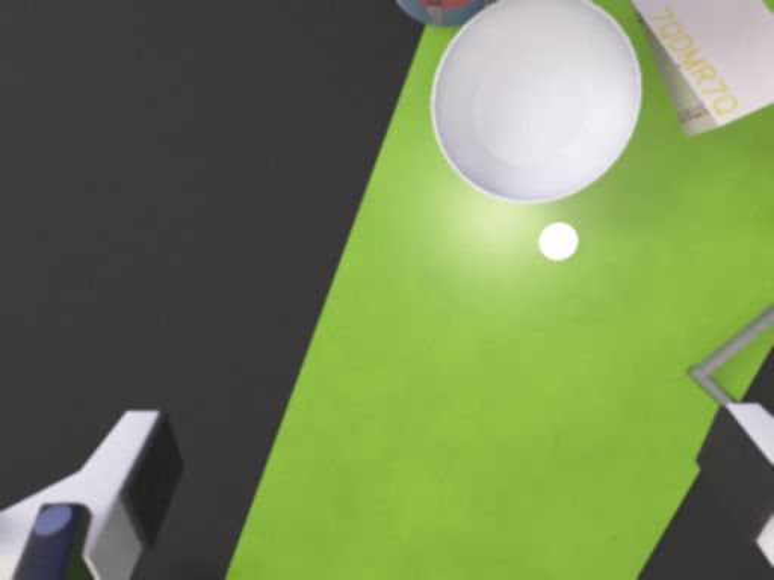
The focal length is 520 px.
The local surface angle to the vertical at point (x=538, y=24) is 51 deg.
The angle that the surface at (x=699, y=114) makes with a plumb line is 0 deg.
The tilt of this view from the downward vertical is 14 deg.
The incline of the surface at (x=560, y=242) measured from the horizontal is 0 deg.
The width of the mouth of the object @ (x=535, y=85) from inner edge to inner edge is 0.10 meters.
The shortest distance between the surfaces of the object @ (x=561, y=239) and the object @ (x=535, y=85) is 0.02 meters.
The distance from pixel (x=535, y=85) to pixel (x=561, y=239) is 0.09 meters.
